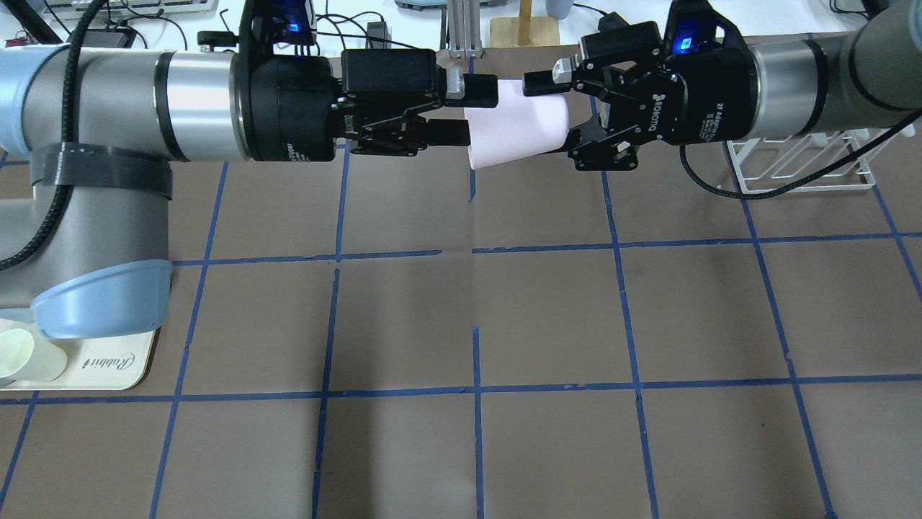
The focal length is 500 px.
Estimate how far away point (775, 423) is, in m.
0.743
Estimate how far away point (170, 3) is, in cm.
127.9
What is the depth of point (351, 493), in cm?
73.7
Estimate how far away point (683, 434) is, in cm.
74.4
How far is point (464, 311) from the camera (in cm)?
84.1
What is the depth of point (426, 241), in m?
0.897
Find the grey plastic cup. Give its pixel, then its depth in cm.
(49, 361), 79.7 cm
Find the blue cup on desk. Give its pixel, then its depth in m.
(557, 9), 1.181 m
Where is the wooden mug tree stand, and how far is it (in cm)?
(523, 29), 114.1 cm
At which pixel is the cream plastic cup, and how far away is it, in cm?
(16, 345), 80.4 cm
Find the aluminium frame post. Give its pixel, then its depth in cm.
(464, 16), 97.4 cm
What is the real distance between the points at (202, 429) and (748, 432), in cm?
82.5
